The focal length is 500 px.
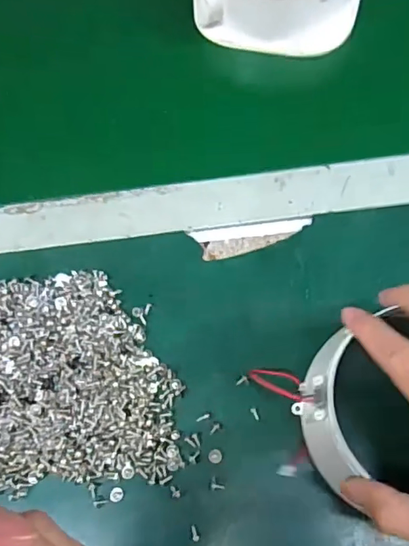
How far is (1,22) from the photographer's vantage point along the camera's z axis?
0.65 meters

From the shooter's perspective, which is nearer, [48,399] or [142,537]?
[142,537]

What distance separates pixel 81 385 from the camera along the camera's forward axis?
0.32 m

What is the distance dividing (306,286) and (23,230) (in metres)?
0.21

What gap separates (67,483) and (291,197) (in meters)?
0.25

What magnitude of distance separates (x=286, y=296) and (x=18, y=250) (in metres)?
0.19

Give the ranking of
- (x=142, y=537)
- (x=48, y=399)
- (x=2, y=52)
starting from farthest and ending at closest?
(x=2, y=52), (x=48, y=399), (x=142, y=537)

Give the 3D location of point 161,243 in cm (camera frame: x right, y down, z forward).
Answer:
(-3.0, -1.8, 36.6)

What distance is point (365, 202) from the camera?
0.36m

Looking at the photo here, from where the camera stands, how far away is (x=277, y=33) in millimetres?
434

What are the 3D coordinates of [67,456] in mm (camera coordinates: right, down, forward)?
(-84, 116, 306)

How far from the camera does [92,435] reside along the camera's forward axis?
0.31 metres

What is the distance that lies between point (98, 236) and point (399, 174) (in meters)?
0.22

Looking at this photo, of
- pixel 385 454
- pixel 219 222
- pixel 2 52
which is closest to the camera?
pixel 385 454

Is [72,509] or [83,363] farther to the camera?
[83,363]

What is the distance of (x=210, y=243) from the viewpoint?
1.190ft

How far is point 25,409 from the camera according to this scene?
316 mm

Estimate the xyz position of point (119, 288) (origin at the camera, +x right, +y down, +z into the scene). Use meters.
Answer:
(-0.058, 0.014, 0.352)

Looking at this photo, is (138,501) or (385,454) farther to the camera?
(138,501)

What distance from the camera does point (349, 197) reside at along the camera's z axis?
1.198ft

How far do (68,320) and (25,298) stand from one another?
1.42 inches

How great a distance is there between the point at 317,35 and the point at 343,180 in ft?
0.46

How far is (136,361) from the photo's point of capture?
1.071 feet
